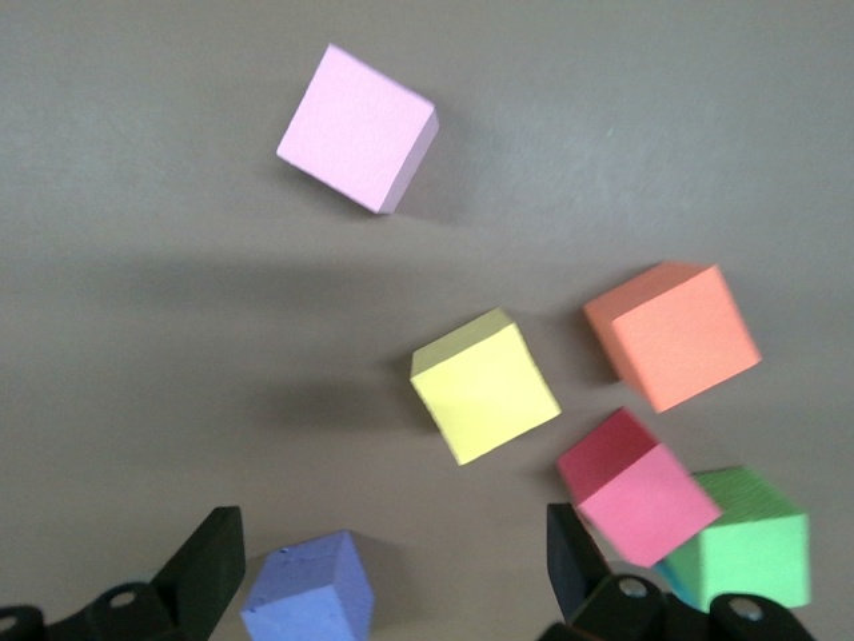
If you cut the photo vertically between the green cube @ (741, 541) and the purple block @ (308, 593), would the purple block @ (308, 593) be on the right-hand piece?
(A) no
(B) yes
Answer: A
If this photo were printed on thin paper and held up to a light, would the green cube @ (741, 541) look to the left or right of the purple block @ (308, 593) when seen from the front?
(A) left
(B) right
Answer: B
